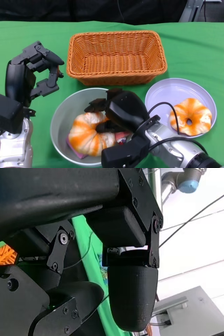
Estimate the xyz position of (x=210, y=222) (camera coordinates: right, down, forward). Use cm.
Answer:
(74.7, -21.9, 195.9)

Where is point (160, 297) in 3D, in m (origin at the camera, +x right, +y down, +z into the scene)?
(0.389, 0.368, 2.066)

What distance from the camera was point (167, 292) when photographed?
6.737ft

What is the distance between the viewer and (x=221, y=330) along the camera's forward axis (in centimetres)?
121.4

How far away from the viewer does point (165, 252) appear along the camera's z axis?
6.520ft

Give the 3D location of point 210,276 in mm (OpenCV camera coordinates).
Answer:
(783, 198, 2018)

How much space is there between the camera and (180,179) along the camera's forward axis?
1.597 metres

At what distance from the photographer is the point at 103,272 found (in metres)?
0.979

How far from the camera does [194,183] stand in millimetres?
1567

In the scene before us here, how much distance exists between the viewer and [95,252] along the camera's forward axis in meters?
0.968

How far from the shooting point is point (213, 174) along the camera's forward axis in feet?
6.009

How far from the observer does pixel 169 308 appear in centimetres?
152.5
